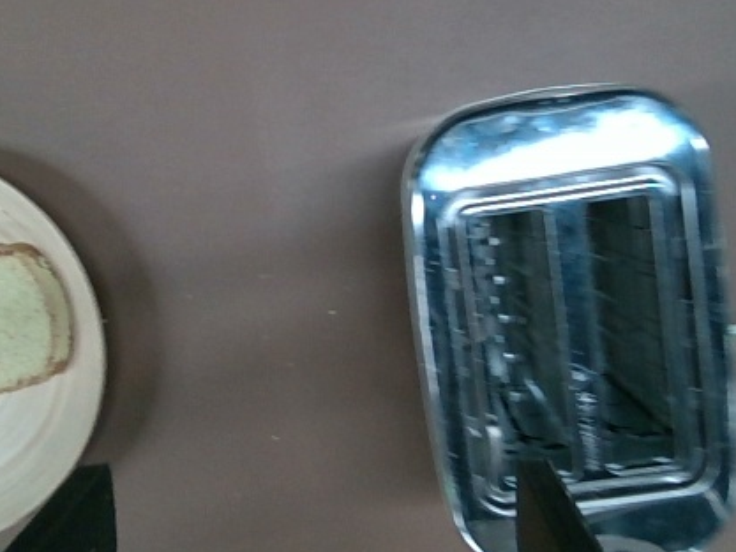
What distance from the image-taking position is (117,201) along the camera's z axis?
0.519m

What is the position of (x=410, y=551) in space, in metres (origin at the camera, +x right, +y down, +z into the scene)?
(0.033, 0.215, 0.551)

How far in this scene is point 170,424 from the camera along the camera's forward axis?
543mm

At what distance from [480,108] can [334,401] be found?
285mm

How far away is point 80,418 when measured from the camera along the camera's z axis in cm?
51.1

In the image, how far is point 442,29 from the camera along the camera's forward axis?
49.2 centimetres

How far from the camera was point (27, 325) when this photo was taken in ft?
1.625

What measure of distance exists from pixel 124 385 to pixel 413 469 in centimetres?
23.6

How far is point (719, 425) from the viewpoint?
350mm

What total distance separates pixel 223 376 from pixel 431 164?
284mm

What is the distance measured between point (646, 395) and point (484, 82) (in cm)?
24.6

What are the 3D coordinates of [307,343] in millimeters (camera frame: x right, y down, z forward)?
(-46, 51, 529)

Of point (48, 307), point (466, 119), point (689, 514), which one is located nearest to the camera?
point (466, 119)

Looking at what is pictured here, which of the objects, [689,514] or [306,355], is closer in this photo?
[689,514]

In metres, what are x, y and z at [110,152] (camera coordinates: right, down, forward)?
(-0.197, -0.095, 0.514)

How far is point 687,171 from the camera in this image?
0.327m

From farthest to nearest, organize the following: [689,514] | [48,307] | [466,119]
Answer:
[48,307], [689,514], [466,119]

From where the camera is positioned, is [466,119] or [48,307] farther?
[48,307]

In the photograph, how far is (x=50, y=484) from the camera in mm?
516

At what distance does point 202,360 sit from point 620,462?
12.37 inches

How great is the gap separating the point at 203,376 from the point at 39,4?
0.311 metres

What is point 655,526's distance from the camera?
1.150 ft

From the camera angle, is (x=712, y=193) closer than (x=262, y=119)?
Yes
